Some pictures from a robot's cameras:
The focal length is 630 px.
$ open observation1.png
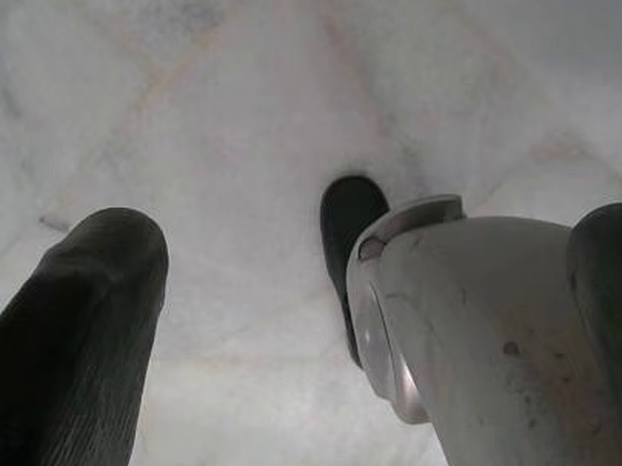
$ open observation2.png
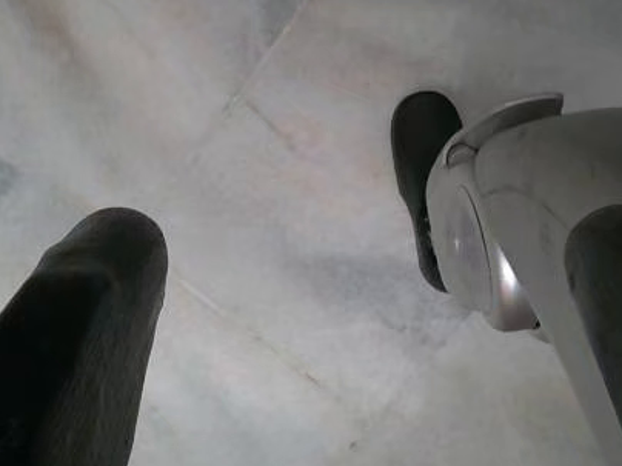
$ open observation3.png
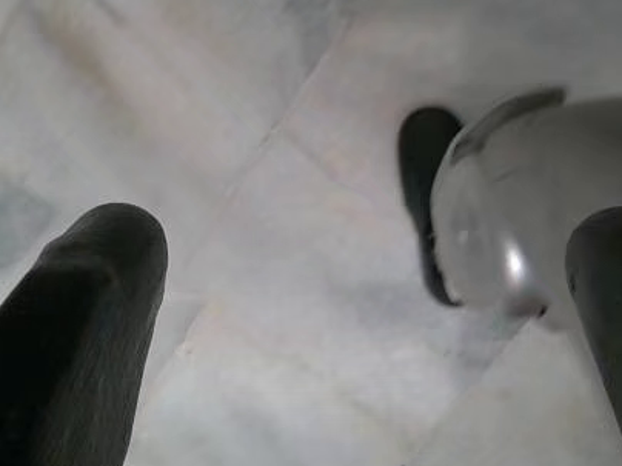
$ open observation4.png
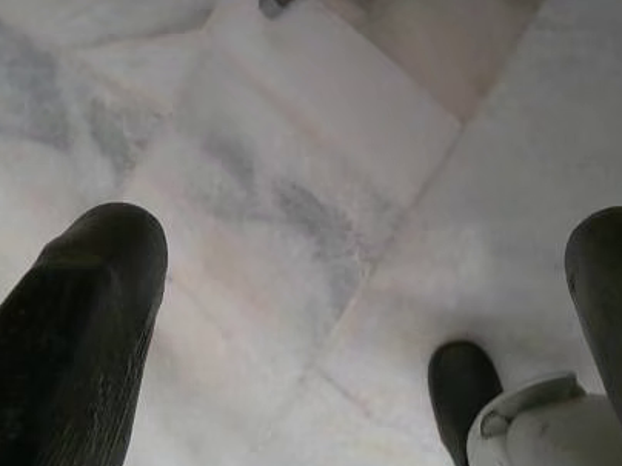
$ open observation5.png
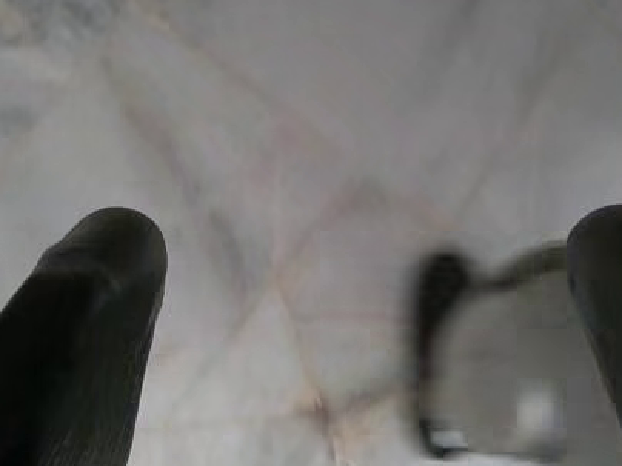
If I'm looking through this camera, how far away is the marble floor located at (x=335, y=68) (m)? 0.589
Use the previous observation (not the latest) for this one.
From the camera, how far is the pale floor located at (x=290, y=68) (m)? 0.642
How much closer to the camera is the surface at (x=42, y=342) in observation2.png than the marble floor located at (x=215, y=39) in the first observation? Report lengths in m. 0.497
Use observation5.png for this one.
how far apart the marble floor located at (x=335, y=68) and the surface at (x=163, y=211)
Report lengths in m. 0.216
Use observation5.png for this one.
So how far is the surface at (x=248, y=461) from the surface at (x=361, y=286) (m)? 0.204
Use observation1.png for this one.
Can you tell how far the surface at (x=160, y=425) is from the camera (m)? 0.622
